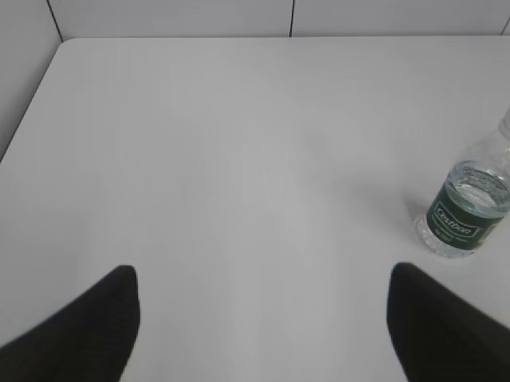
how far is the bottle at x=467, y=210 in front of gripper along the direction its pointing
Answer:
about 0.223 m
How far is the bottle at x=467, y=210 displaced sideways from the gripper fingers?
Answer:
0.187 m right
